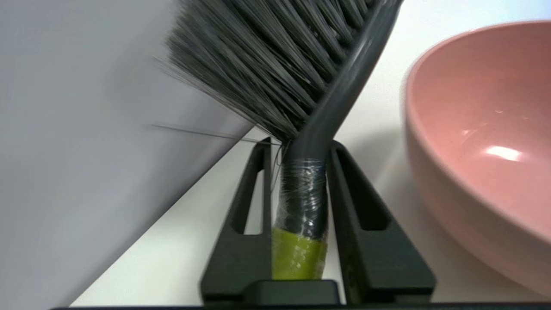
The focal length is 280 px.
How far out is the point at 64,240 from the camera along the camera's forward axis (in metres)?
0.16

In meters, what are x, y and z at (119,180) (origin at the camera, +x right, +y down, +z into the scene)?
(-0.101, 0.014, 0.174)

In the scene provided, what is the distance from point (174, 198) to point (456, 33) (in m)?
0.35

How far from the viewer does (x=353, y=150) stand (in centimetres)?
22.3

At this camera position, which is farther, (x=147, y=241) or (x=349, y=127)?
(x=349, y=127)

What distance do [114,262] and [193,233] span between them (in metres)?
0.06

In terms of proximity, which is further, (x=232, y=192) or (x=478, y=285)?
(x=232, y=192)

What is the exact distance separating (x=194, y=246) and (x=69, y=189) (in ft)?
0.26

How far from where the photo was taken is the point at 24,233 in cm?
14.1

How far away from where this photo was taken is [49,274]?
16.4cm

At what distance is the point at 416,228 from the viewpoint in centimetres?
17.0

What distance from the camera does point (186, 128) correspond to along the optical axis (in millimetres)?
202

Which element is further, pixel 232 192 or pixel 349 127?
pixel 349 127

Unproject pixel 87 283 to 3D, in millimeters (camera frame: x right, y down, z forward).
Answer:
(-128, 83, 183)

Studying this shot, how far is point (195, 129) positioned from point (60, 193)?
9.3 centimetres

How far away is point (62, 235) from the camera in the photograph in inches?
6.22

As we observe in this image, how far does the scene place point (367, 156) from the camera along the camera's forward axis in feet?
0.71

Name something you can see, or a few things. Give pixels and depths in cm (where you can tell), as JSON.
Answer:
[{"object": "dark grey bristles", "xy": [262, 64]}, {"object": "pink bowl", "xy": [482, 142], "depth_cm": 19.7}, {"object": "lime-green handle", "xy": [297, 253]}]
